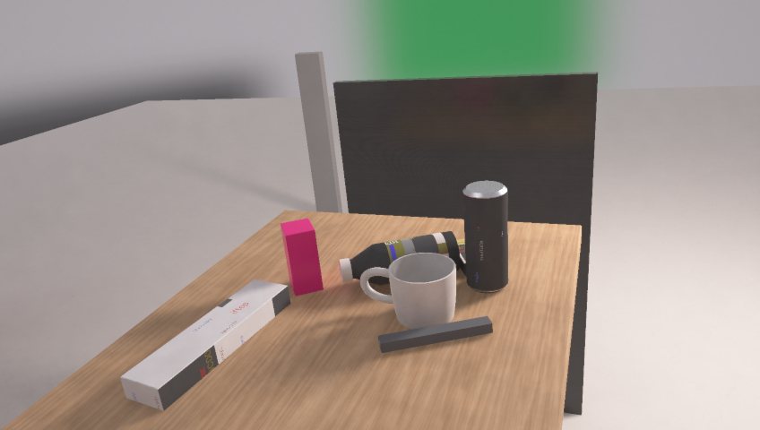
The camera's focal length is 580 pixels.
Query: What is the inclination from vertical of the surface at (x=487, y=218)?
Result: 0°.
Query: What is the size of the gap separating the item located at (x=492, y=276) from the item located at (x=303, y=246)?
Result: 18.9 cm.
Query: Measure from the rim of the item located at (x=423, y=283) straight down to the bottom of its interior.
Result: 6.1 cm.
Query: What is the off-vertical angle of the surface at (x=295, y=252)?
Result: 0°.
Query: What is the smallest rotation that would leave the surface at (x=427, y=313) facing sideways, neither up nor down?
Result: 6°.
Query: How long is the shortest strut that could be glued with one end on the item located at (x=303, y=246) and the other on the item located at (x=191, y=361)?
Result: 1.8 cm.
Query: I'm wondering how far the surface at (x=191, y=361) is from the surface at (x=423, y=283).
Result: 25.8 cm.
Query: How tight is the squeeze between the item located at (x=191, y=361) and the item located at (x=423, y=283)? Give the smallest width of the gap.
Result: 9.8 cm.
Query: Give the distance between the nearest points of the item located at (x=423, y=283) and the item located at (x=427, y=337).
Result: 0.9 cm.
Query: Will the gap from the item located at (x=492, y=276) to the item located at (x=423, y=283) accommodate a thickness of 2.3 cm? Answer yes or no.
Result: Yes.
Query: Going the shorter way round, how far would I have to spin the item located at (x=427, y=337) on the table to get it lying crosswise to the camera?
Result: 10°.
